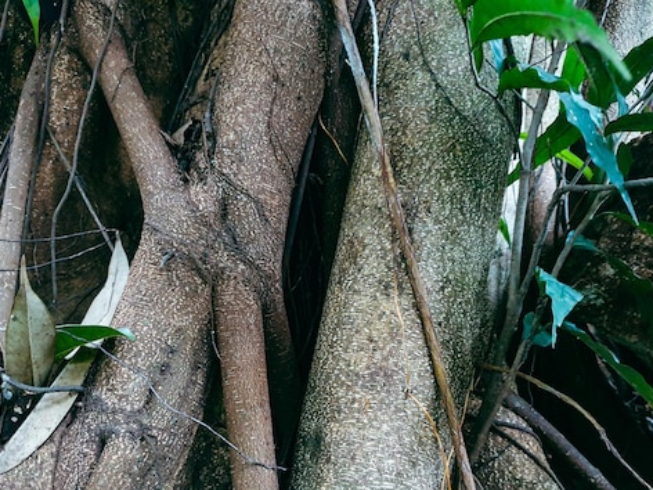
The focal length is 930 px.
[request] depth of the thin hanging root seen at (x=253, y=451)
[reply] roughly 94.6cm
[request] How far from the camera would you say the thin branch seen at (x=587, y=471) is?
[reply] roughly 116.1cm
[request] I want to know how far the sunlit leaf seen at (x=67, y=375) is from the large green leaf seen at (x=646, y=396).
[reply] roughly 60.9cm
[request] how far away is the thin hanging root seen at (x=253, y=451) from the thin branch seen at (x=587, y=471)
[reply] roughly 45.9cm
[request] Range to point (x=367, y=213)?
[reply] roughly 105.9cm
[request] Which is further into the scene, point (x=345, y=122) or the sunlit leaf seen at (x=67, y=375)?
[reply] point (x=345, y=122)
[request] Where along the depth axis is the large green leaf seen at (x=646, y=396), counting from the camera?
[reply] roughly 99.9cm
